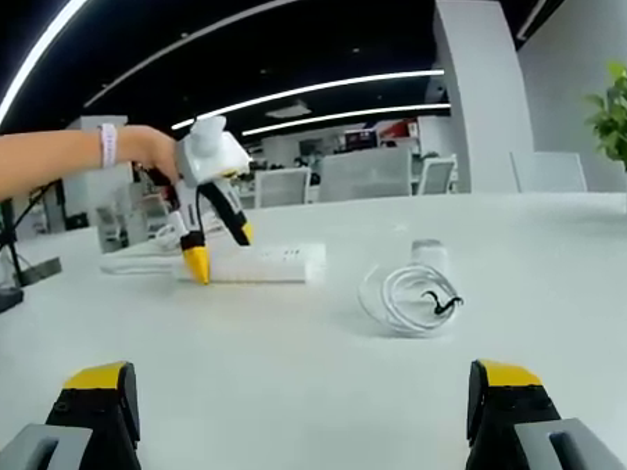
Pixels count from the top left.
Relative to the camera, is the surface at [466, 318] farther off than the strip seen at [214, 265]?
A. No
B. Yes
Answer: A.
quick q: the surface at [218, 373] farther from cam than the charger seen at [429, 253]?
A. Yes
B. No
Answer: B.
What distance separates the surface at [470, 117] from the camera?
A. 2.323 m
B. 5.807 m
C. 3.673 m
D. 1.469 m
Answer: A.
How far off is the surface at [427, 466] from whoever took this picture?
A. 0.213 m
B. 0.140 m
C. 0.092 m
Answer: C.
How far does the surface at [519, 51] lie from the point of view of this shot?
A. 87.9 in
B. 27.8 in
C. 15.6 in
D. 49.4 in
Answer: A.
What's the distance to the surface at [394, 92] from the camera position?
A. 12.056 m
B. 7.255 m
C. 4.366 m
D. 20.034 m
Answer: C.
